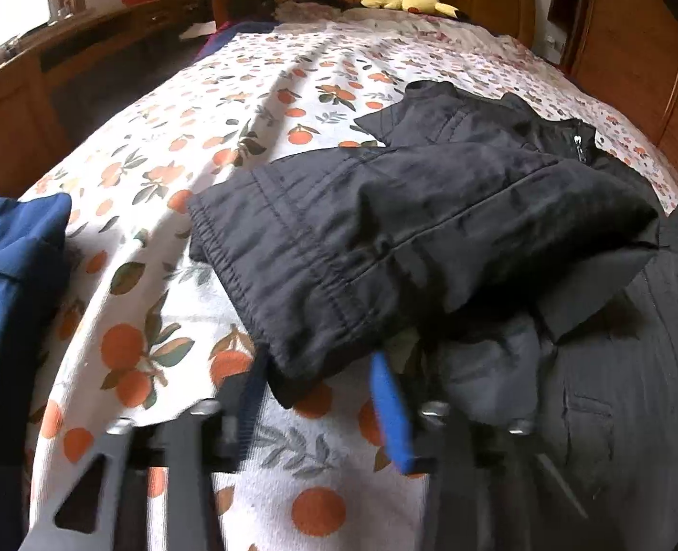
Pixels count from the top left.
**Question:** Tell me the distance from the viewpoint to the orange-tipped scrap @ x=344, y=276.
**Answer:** No orange-tipped scrap in view, so I can't say.

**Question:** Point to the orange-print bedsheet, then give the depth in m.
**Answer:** x=180, y=339, 0.132 m

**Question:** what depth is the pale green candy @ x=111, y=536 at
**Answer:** I don't see the pale green candy anywhere in the frame.

